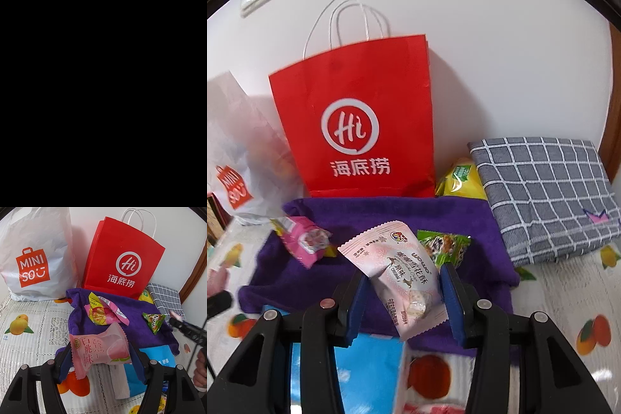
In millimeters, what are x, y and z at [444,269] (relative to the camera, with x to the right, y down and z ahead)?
(18, 35, 108)

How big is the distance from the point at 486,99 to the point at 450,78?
0.251 feet

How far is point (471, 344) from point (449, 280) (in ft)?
0.13

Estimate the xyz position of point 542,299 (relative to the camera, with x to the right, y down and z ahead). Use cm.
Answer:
(16.6, 11.4, 19.2)

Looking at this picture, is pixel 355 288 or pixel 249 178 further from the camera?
pixel 249 178

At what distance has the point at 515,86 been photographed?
0.918 feet

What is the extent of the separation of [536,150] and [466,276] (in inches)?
10.54

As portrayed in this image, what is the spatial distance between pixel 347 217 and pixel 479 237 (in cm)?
21.2

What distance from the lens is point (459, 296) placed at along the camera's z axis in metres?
0.08

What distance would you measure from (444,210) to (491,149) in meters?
0.14

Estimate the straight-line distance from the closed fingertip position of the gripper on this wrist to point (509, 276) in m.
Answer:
0.13

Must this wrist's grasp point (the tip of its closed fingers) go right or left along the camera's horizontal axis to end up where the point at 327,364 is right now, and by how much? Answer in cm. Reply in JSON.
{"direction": "left", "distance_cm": 2.2}

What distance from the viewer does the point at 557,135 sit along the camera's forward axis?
0.33 metres

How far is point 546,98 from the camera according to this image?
0.28 metres

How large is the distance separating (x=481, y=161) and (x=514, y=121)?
0.13 m

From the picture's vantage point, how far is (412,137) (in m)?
0.25

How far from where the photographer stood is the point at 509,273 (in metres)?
0.19

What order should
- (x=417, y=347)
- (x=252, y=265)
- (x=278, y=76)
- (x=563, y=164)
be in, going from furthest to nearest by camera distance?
(x=563, y=164) > (x=252, y=265) > (x=278, y=76) > (x=417, y=347)

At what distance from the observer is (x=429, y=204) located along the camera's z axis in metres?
0.30

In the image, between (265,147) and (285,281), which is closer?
(285,281)

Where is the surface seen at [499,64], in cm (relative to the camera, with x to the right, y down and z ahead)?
(15.3, -25.3, 25.7)

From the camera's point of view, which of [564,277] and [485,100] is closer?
[564,277]

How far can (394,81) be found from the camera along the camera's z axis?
0.666 feet

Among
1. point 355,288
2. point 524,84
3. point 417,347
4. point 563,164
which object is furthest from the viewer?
point 563,164

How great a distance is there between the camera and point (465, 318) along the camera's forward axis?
0.221ft

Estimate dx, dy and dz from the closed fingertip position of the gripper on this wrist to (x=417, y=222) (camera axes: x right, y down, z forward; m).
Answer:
(0.009, -0.019, 0.174)

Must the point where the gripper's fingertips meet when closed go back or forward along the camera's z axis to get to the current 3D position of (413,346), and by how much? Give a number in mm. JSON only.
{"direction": "forward", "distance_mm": 25}
